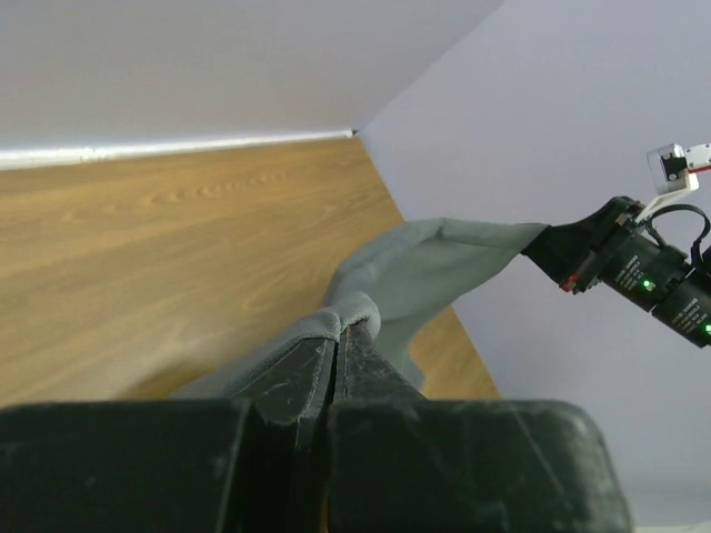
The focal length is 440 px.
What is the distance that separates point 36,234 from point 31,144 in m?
0.103

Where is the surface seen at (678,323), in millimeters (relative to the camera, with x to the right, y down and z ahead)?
(282, 45, 379)

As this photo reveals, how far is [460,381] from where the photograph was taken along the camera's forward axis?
0.824m

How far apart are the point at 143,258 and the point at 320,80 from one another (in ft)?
1.197

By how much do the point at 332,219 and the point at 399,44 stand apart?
296 millimetres

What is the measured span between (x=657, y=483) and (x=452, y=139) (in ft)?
2.523

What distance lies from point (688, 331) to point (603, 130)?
440mm

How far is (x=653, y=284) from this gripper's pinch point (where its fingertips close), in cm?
35.8

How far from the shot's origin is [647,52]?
0.635 m

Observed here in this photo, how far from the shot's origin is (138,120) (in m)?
0.516

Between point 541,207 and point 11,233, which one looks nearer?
point 11,233

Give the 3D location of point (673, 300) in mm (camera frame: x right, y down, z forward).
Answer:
(275, 24, 375)

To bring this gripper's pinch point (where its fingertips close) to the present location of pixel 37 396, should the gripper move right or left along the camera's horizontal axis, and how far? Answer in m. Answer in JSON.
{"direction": "left", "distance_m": 0.283}

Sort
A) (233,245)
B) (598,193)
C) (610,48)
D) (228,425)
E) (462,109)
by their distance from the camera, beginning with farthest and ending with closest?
(462,109)
(598,193)
(610,48)
(233,245)
(228,425)

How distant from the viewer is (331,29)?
1.790ft

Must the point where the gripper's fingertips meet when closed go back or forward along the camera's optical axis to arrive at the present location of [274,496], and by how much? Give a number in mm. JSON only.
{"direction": "back", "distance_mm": 98}

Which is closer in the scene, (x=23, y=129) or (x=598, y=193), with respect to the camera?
(x=23, y=129)

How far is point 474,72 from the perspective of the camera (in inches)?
30.71

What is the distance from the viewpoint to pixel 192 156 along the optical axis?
1.995 ft

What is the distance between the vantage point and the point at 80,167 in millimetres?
494

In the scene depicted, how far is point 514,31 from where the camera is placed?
72.3 cm

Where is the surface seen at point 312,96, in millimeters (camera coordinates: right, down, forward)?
(-72, -279, 684)

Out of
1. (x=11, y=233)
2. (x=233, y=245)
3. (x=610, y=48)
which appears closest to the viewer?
(x=11, y=233)

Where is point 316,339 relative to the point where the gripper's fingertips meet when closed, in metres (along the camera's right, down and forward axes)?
(-0.005, 0.001, -0.036)

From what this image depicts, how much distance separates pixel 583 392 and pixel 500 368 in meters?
0.165

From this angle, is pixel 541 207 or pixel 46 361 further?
pixel 541 207

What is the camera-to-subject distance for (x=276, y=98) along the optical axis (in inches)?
24.89
